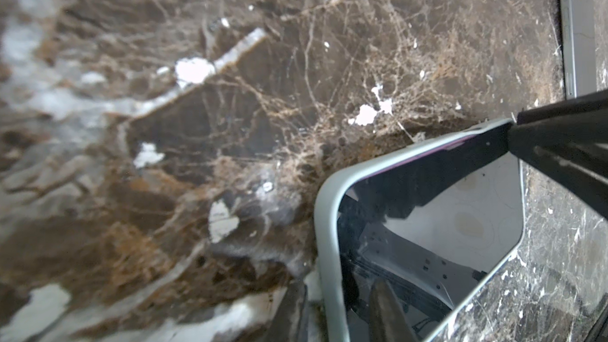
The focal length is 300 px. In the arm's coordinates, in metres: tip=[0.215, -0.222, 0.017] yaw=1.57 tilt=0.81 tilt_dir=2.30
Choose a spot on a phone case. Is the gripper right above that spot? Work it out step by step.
Phone case: pixel (326, 231)
Going straight down, the gripper lands at: (330, 298)
Gap right in the picture ≈ -0.002 m
Gap up in the picture ≈ 0.020 m
Picture right, in the arm's axes = (cos(yaw), sin(yaw)) = (cos(1.57), sin(1.57)) = (0.001, 1.000)
Picture up, in the arm's axes = (-sin(yaw), cos(yaw)) = (-1.000, 0.001)
Move = gap right × picture right + gap up × picture up = -0.002 × (0.001, 1.000) + 0.020 × (-1.000, 0.001) = (-0.020, -0.002) m
Goal = tip + move = (0.215, -0.222) + (-0.020, -0.002) = (0.195, -0.224) m
Distance to move = √((-0.020)² + (-0.002)²) = 0.02010 m
Lined up (within 0.02 m)? 0.02010 ≥ 0.02, so no
